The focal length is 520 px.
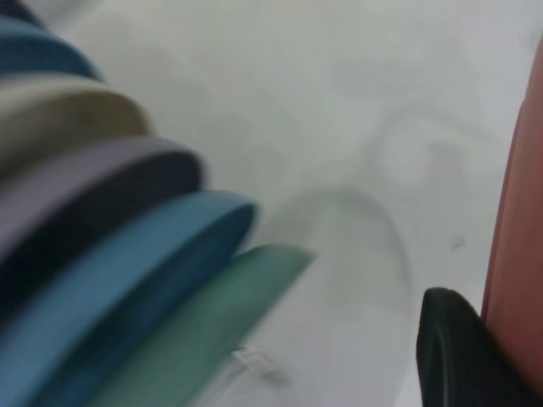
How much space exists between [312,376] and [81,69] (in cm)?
25.1

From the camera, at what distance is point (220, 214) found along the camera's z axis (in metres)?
0.201

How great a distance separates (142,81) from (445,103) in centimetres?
24.8

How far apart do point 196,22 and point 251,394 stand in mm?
282

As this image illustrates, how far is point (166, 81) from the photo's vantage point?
395mm

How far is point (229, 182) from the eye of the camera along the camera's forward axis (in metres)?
0.388

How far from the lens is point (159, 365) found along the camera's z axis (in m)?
0.172

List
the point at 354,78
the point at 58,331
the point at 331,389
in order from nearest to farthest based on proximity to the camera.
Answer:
the point at 58,331
the point at 331,389
the point at 354,78

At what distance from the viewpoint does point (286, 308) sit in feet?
1.237

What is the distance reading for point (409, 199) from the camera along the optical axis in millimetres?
414

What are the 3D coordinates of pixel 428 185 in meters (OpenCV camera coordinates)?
(0.122, -0.020, 0.420)

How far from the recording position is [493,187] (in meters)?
0.431

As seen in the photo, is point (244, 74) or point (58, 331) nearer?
point (58, 331)

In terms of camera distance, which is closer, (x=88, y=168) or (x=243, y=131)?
(x=88, y=168)

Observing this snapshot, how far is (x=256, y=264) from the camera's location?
207mm

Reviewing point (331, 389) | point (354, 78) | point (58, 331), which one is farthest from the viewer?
point (354, 78)

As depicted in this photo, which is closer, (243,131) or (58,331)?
(58,331)

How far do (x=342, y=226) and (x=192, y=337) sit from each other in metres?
0.237

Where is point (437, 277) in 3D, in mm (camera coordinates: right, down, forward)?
(124, 53, 404)

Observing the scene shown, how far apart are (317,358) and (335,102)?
0.656 ft

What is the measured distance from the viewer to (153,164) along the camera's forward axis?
8.28 inches

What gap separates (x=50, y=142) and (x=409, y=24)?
0.339 meters

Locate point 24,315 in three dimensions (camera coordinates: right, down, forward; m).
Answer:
(-0.082, 0.034, 0.169)
